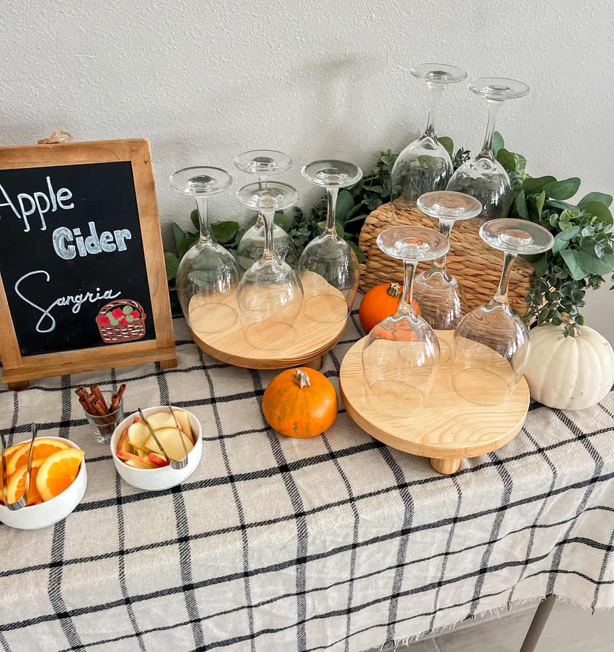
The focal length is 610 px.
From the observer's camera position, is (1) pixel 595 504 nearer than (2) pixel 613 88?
Yes

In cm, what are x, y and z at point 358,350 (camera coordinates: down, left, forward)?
(4, -9, 110)

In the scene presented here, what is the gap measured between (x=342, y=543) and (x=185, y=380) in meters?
0.41

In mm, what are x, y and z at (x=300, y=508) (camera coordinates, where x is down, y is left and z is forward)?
(268, 10, 892)

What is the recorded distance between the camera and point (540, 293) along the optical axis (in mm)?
1097

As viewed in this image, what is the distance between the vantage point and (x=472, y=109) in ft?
4.48

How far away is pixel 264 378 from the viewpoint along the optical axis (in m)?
1.12

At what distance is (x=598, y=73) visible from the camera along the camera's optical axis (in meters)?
1.39

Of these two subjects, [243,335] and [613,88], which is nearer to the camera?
[243,335]

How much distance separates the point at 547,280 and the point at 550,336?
114 mm

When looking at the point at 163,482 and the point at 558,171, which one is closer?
the point at 163,482

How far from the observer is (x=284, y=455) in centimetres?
97

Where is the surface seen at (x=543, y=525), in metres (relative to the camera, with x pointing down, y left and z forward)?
(0.34, -0.40, 1.04)

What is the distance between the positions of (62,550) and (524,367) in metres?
0.74

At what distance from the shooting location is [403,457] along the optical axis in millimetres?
970

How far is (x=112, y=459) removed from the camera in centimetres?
96

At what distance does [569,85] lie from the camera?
139cm

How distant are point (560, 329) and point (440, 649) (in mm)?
917

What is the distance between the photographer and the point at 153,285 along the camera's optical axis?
1.05 metres

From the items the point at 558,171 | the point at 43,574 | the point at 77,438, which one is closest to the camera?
the point at 43,574

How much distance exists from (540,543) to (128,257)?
0.87 meters

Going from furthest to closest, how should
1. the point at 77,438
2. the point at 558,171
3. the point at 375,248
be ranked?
the point at 558,171 > the point at 375,248 > the point at 77,438

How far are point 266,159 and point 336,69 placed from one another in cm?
28
